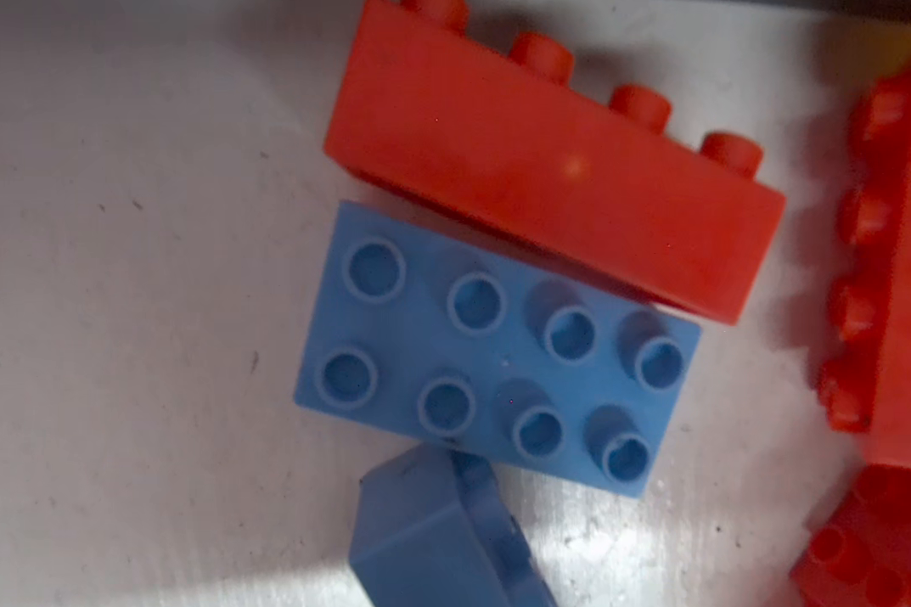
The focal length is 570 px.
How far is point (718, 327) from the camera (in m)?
0.119
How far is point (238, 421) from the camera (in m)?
0.111
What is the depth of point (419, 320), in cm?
9.2
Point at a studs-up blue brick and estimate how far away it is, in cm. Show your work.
Location: (471, 353)
Opposite edges: (317, 301), (669, 418)
Span in the image = √((669 − 317)² + (418 − 301)²) = 371 px
Actual span ≈ 6.3 cm
Distance = focal length × actual span ÷ span in the image = 570 × 6.3 ÷ 371 = 9.7 cm
